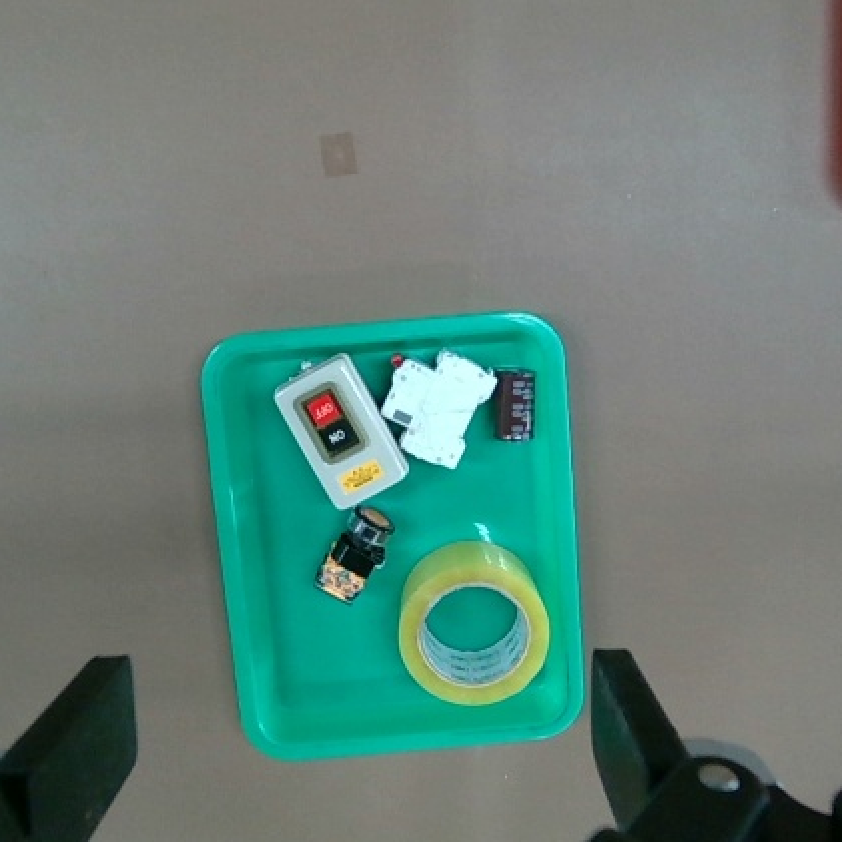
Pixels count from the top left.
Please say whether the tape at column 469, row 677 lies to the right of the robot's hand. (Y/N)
Y
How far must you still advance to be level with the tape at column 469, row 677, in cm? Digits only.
39.8
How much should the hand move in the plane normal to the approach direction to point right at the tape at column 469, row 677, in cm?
right 5.0, then down 19.9
